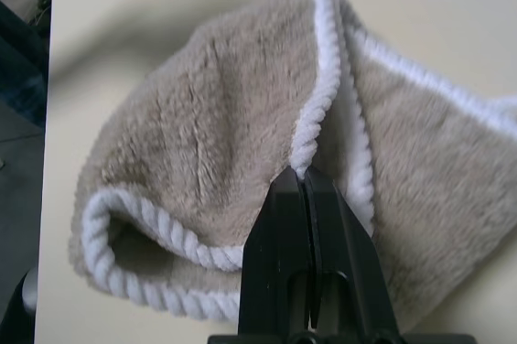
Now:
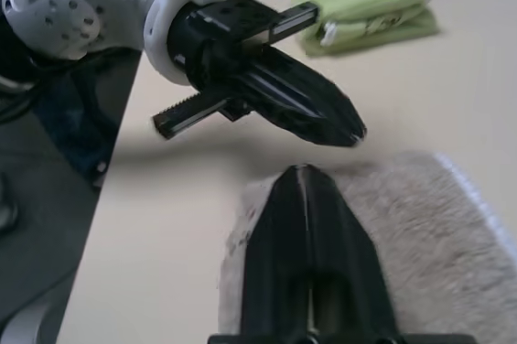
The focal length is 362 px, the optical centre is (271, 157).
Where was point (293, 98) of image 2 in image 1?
moved
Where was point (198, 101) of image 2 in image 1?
moved
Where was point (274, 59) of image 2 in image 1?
out of view
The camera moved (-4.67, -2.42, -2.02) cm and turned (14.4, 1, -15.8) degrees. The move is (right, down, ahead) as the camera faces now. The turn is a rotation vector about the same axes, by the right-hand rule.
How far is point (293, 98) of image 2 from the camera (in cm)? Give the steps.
In image 1: it moved, so can't triangulate
Depth ≈ 19.3 cm
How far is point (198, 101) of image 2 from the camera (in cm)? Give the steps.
In image 1: it moved, so can't triangulate
Depth ≈ 20.8 cm
